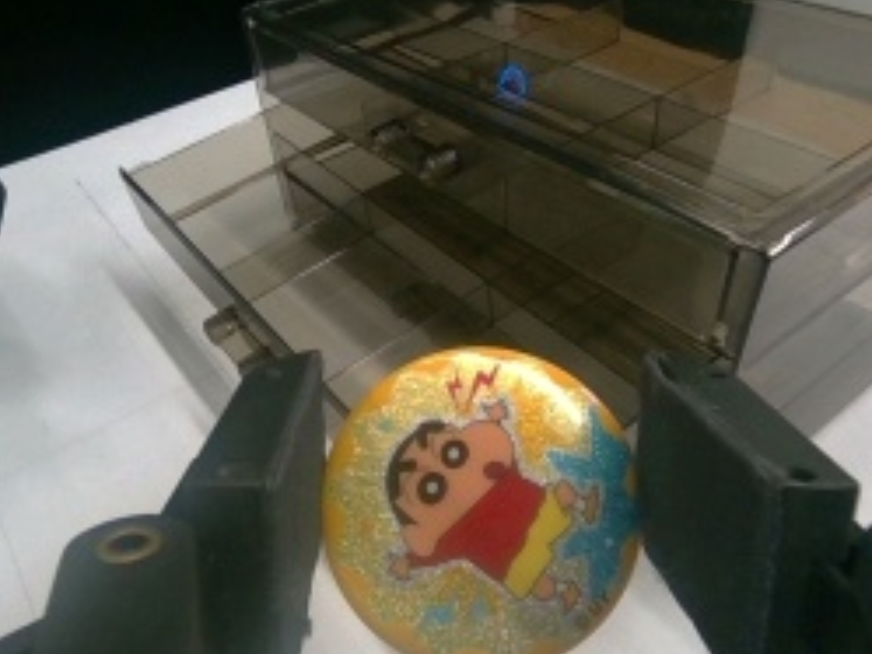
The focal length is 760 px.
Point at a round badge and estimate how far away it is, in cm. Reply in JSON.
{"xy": [481, 519], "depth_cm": 8.4}
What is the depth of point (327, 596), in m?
0.224
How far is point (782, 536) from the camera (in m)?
0.069
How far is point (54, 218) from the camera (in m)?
0.396
